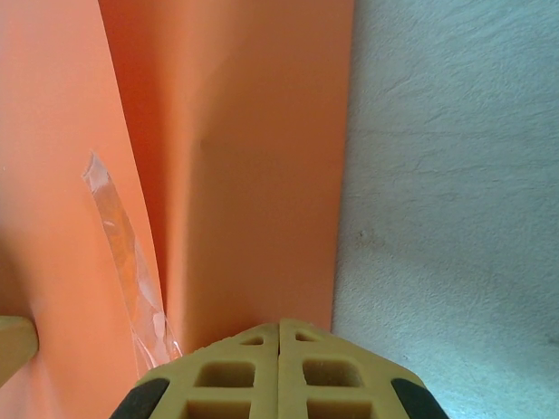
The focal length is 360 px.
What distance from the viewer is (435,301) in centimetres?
11.2

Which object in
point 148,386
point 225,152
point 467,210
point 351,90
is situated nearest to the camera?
point 148,386

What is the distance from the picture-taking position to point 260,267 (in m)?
0.098

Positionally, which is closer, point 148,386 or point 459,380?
point 148,386

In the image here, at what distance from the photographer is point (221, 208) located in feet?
0.281

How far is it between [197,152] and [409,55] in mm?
79

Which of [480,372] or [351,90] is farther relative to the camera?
[351,90]

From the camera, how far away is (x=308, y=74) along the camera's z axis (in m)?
0.105

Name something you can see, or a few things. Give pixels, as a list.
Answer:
- clear tape strip [129, 267]

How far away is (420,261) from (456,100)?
51mm

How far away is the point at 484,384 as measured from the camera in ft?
0.340

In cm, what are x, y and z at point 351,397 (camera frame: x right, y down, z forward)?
(1.2, 3.1, 5.9)

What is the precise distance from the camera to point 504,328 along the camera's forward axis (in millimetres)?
100

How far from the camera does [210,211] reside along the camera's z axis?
0.274ft

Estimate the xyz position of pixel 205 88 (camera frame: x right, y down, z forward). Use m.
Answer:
(-0.017, -0.027, 0.081)

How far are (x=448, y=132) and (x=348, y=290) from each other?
63 millimetres

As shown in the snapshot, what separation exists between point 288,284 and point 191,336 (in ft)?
0.117

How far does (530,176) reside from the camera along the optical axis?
96 mm
